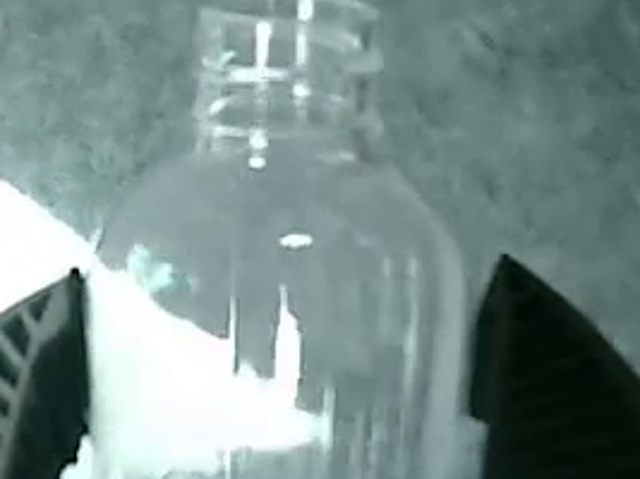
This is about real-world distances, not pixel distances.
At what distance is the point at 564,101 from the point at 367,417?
17.8 centimetres

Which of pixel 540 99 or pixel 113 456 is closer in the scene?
pixel 113 456

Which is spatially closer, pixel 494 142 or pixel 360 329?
pixel 360 329

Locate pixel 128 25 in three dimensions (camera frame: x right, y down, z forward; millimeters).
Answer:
(-61, -68, 337)

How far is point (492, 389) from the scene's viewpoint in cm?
11.0

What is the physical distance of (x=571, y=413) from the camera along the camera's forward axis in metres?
0.105

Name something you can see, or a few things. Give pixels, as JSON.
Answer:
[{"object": "clear bottle", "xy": [279, 164]}]

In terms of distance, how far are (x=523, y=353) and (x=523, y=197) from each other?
0.573 feet

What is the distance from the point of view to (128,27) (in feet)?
1.106

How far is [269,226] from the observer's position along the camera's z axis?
0.405ft

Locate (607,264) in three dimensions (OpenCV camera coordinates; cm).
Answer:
(6.9, 0.6, 27.4)

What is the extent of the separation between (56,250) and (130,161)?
0.037 m

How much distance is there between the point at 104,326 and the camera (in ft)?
0.408

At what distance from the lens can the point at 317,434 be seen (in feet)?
0.398

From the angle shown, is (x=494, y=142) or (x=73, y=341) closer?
(x=73, y=341)

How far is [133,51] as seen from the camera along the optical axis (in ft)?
1.100

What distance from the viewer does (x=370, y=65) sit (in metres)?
0.305
